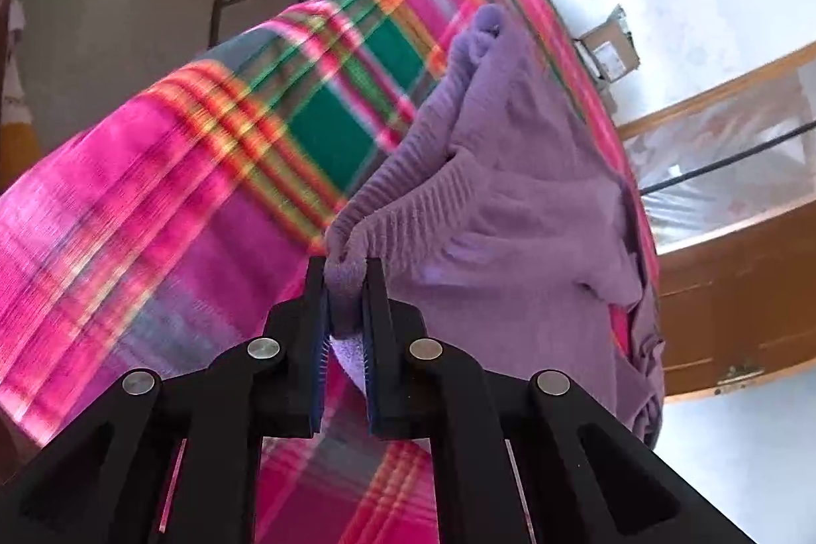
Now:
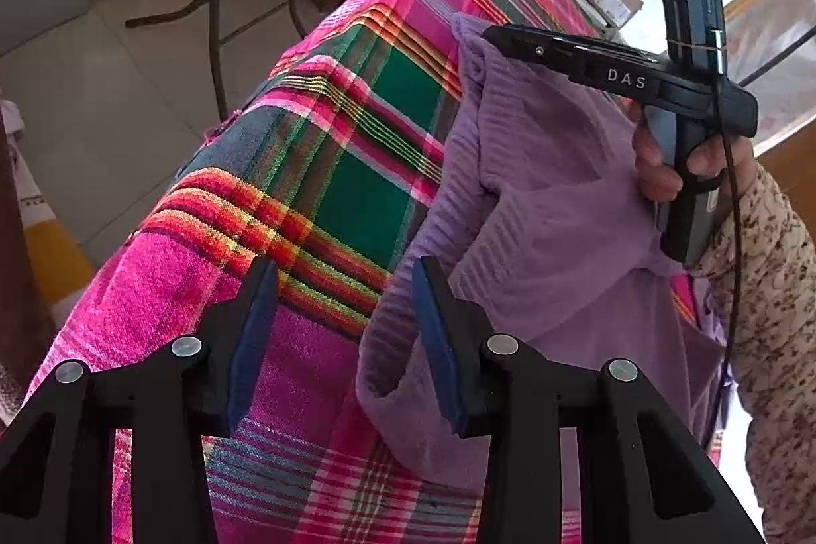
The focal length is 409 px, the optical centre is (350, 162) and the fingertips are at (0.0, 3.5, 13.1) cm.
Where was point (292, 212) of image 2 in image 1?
[267, 117]
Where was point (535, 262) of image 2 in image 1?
[479, 224]
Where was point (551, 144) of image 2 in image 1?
[521, 142]
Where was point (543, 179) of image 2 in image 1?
[505, 165]
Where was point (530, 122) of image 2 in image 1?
[508, 117]
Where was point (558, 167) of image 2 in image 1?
[522, 163]
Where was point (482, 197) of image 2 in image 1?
[444, 158]
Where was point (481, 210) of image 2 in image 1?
[437, 170]
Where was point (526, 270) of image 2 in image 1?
[470, 226]
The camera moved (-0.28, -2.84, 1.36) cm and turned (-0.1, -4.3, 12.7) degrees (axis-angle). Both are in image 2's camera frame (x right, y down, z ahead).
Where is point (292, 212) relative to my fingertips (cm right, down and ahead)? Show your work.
In image 1: (267, 117)
Lens distortion: small
Without the rotation = (267, 117) rotated by (0.1, 4.3, -12.7) degrees = (290, 133)
Parallax in y = 133 − 212 = -79 px
Pixels from centre = 133 − 162 = -29 px
Depth = (focal length × move down − pixels from centre × move ahead) ÷ parallax = (409 × (-2.84) − (-29) × 1.36) ÷ (-79) = (-1161.56 − (-39.44)) ÷ (-79) = -1122.12 ÷ (-79) = 14.2 cm
Right of the camera = (x − centre x) × depth ÷ focal length = (292 − 350) × 14.2 ÷ 409 = -2.0 cm
Down from the camera = (y − centre y) × depth ÷ focal length = (212 − 162) × 14.2 ÷ 409 = 1.7 cm
From the fingertips = (right, down, depth) − fingertips = (-2.0, 1.7, 14.2) − (0.0, 3.5, 13.1) = (-2.0, -1.8, 1.1) cm
Between the fingers? no
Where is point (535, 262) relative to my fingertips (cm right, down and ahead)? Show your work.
In image 1: (479, 224)
Lens distortion: too large to triangulate
Estimated depth ≈ 16.5 cm
Right of the camera ≈ 8.3 cm
Down from the camera ≈ 4.5 cm
From the fingertips = (right, down, depth) − fingertips = (8.3, 4.5, 16.5) − (0.0, 3.5, 13.1) = (8.3, 1.0, 3.4) cm
Between the fingers? no
